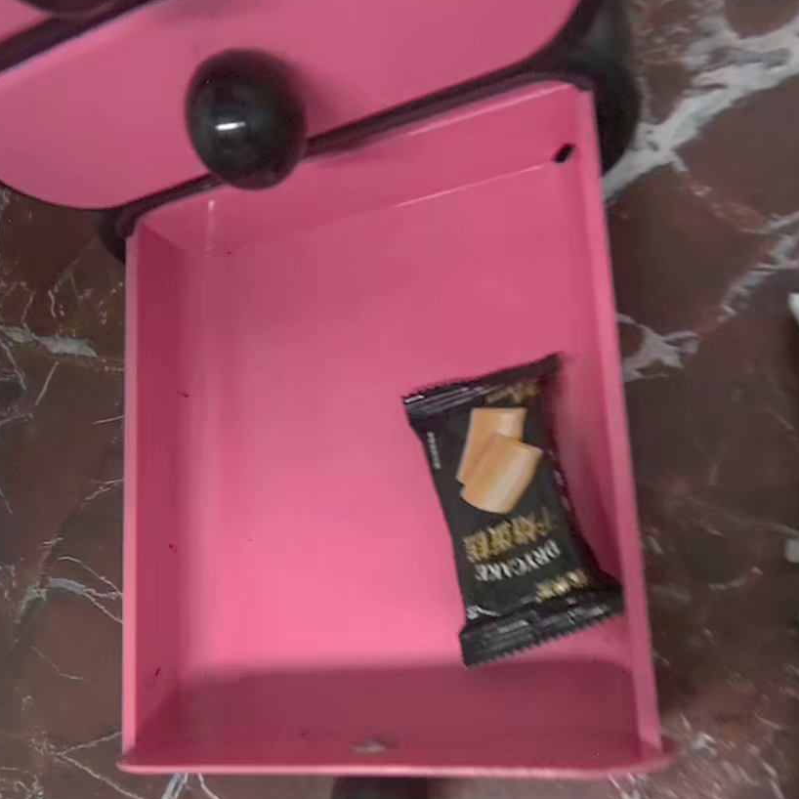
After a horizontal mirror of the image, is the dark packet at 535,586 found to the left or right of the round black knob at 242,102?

left

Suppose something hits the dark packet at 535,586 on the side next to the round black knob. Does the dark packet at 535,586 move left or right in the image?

right

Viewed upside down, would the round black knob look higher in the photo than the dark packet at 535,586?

no

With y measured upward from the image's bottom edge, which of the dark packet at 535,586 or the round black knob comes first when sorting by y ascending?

the dark packet

